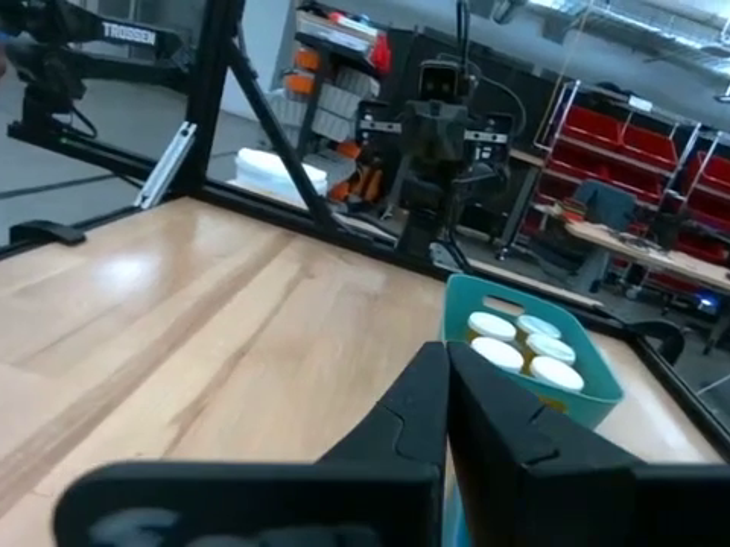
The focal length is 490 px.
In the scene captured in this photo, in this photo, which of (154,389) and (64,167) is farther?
(64,167)

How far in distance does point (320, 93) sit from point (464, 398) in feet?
9.444

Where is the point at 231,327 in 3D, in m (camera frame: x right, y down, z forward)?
(-0.120, 0.049, 0.453)

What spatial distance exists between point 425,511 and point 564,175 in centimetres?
430.8

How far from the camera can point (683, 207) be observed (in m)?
3.794

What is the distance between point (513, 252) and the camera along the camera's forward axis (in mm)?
3752

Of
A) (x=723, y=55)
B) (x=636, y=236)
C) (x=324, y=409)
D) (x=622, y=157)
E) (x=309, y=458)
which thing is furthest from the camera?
(x=723, y=55)

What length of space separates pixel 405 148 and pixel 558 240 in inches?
110.71

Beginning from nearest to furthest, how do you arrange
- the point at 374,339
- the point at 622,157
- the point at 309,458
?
the point at 309,458 → the point at 374,339 → the point at 622,157

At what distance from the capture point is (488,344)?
40.9cm

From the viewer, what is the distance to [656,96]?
443.7cm

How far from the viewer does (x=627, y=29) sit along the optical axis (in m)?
4.367

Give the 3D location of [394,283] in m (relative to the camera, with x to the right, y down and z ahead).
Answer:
(0.042, 0.014, 0.683)

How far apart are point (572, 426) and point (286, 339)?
16.18 inches

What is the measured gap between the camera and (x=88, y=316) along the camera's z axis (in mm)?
405

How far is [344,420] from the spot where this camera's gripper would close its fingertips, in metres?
0.286

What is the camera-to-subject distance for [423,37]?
3.285 metres

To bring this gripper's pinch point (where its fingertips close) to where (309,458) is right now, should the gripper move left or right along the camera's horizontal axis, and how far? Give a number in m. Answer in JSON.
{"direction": "left", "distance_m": 0.054}

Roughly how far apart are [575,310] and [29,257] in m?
0.707

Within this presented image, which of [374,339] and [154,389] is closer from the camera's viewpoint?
[154,389]

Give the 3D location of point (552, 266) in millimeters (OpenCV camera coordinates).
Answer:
(1226, -44, 3127)

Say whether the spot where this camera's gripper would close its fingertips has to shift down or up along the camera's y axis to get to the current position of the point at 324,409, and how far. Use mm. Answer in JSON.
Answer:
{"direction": "down", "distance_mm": 86}

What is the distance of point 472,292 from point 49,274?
40.6cm

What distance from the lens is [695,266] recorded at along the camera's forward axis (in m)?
2.568

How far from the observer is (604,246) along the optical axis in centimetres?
246.0

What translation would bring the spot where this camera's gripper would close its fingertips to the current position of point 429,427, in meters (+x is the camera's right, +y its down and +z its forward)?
(-0.009, 0.002, -0.043)

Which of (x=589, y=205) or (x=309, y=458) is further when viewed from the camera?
(x=589, y=205)
